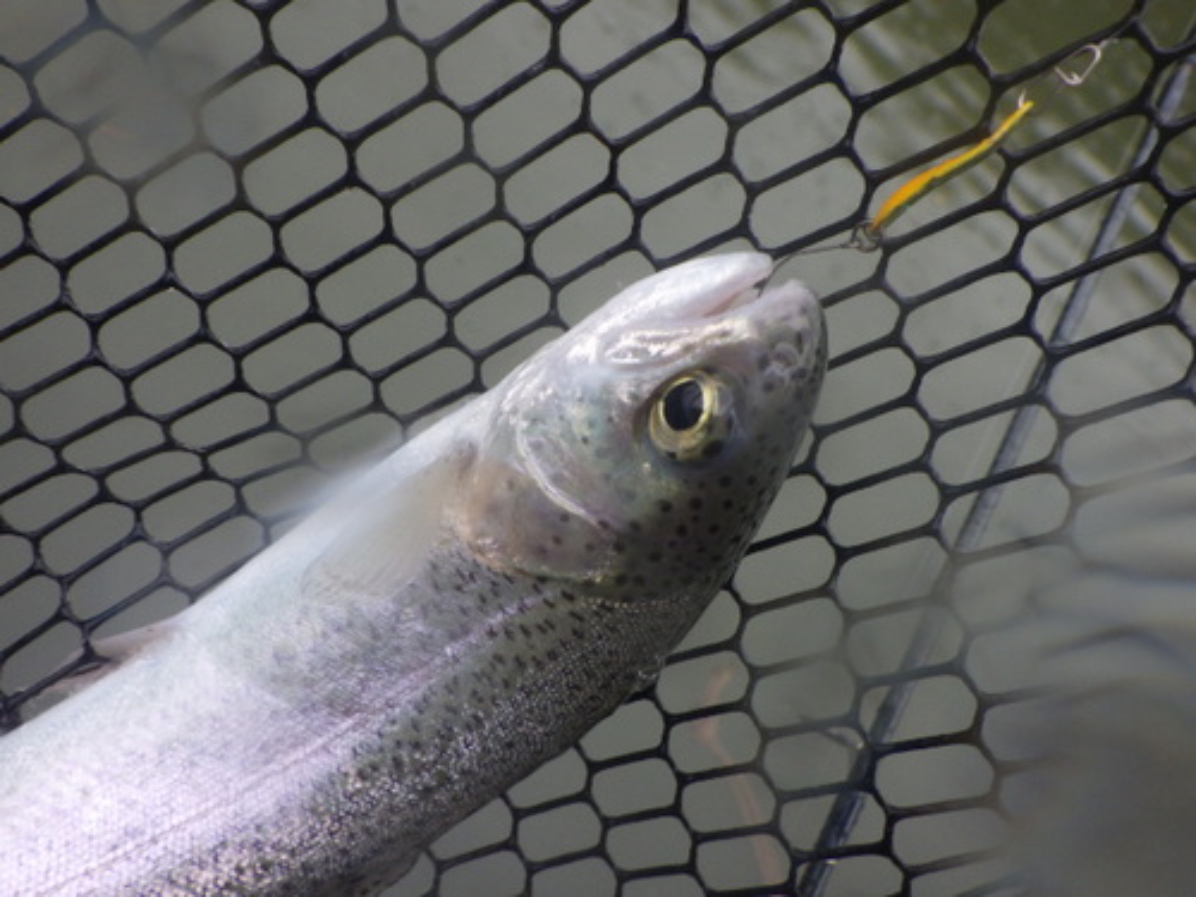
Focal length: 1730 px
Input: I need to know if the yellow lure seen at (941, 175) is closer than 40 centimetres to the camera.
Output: yes
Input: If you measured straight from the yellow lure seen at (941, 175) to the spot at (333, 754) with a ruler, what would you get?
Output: 11.9 centimetres
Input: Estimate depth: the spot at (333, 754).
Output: 24.4 centimetres
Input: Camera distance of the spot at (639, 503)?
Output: 24.3 centimetres
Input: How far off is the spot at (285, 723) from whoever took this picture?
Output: 24.4 centimetres
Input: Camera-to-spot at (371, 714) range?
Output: 24.5 centimetres
